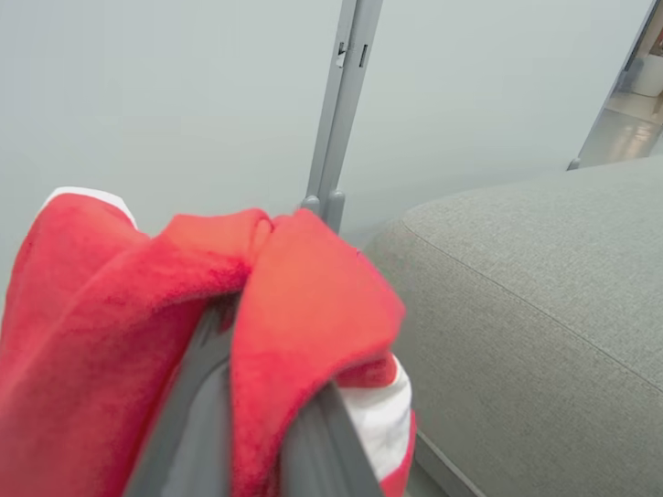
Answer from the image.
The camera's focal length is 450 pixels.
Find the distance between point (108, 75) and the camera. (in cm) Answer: From the viewpoint of this photo, point (108, 75) is 49.7 centimetres away.
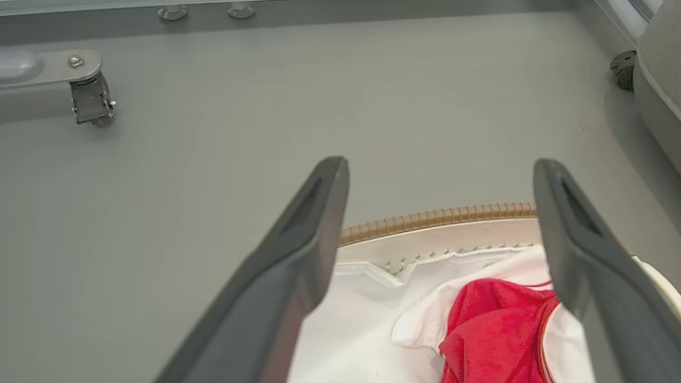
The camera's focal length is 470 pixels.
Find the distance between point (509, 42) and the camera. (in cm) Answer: From the viewpoint of this photo, point (509, 42) is 68.2 centimetres away.
